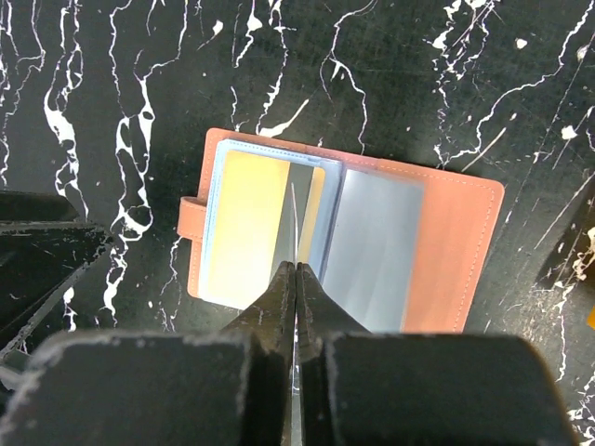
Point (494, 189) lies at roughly 7.3 in from the camera.
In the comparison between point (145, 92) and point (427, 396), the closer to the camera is point (427, 396).
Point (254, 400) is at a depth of 1.6 in.
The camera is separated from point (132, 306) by 9.6 in.
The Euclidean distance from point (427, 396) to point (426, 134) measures 7.0 in.
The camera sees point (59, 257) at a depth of 5.6 in.
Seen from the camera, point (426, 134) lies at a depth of 7.4 in.
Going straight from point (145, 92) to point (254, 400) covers 8.6 in.
